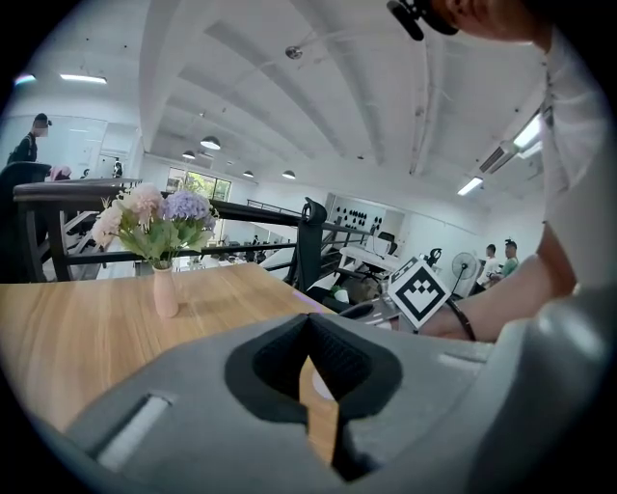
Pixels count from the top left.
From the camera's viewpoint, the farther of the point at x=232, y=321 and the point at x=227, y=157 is the point at x=227, y=157.
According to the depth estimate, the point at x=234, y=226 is 8.34 m from the camera.
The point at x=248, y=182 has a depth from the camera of 7.37 m.
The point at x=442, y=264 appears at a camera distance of 3.80 m.
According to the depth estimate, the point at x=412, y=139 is 2.57 m from the camera.
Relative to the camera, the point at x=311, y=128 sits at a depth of 4.05 m.
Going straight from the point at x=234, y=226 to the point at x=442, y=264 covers 10.19 m.
